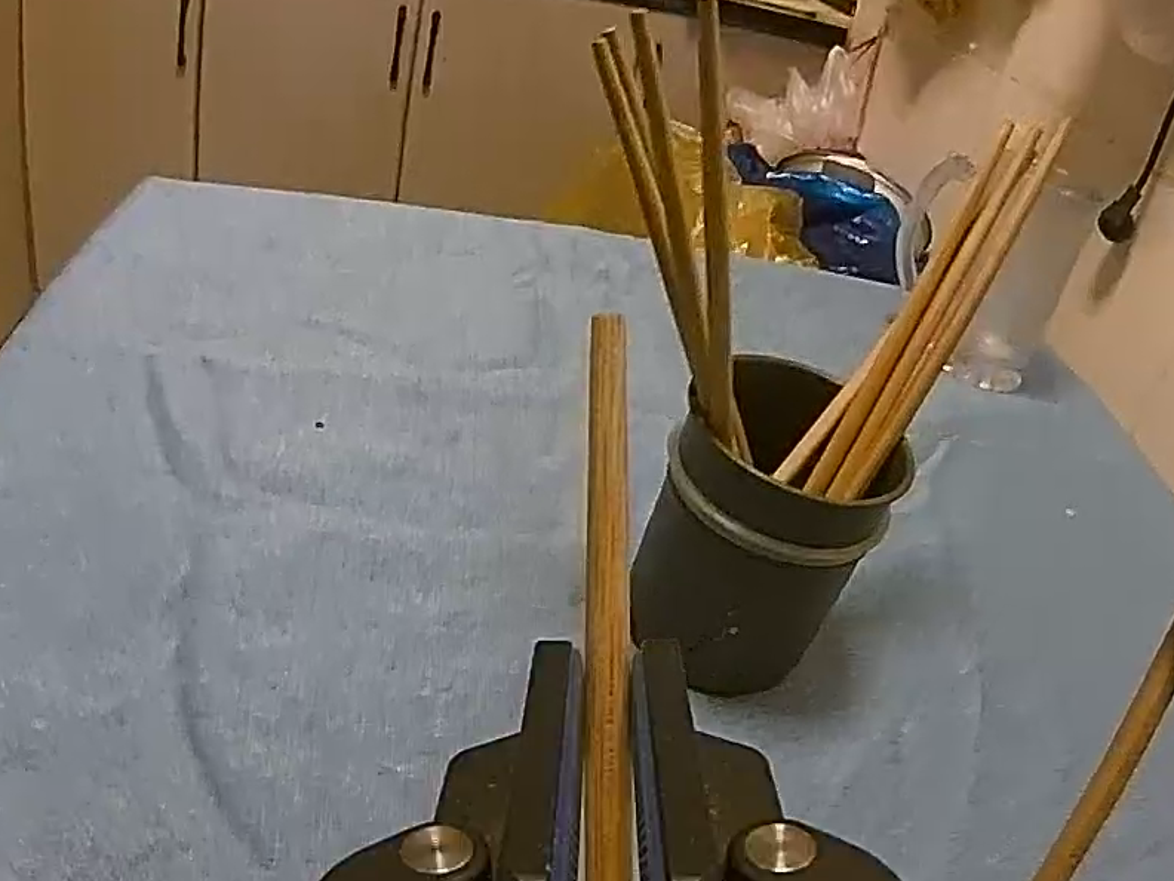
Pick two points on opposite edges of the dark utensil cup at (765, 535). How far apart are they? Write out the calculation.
Physical span ≈ 7.2 cm
Endpoints: (667, 469), (843, 587)
Span in pixels = √((843 − 667)² + (587 − 469)²) = 212 px
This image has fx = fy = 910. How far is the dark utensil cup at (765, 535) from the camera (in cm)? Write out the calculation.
Depth = focal length × physical span ÷ span in pixels = 910 × 7.2 ÷ 212 = 30.9 cm
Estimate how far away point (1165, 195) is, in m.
0.691
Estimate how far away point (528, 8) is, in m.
1.335
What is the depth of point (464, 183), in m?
1.504
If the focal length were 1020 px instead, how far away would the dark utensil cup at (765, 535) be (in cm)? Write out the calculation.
Depth = focal length × physical span ÷ span in pixels = 1020 × 7.2 ÷ 212 = 34.6 cm
